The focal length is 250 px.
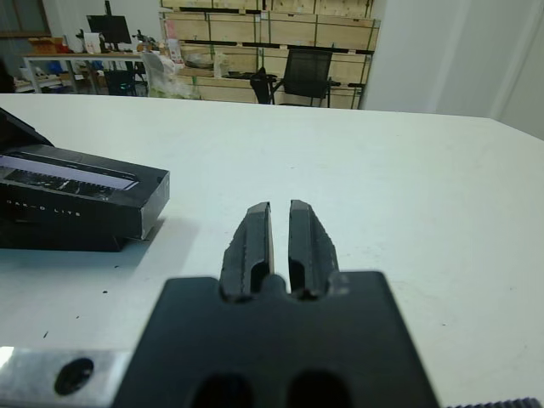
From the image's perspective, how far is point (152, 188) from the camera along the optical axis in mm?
168

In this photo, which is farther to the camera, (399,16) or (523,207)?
(399,16)

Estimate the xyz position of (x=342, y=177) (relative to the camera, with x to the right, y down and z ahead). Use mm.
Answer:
(71, -47, 292)

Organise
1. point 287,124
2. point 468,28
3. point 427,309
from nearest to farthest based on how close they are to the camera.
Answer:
point 427,309 < point 287,124 < point 468,28

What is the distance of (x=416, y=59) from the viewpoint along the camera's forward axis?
2.226m

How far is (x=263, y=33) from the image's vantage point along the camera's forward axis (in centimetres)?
235.9

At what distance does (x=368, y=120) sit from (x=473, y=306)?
504mm

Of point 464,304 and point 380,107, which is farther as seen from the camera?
point 380,107

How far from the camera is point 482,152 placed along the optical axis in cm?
39.5

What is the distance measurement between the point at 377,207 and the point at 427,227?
44mm

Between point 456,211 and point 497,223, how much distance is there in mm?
33

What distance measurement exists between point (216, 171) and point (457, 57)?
281.9cm

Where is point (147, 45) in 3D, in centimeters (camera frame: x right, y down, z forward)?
(-170.1, -220.4, 318.5)

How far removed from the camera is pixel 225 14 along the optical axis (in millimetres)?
2401

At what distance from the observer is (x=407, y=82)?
232.3 centimetres

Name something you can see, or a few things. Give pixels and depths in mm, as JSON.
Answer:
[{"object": "lid", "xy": [77, 191], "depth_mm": 151}]

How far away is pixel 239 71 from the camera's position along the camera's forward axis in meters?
2.607

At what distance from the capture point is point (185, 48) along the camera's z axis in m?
2.590
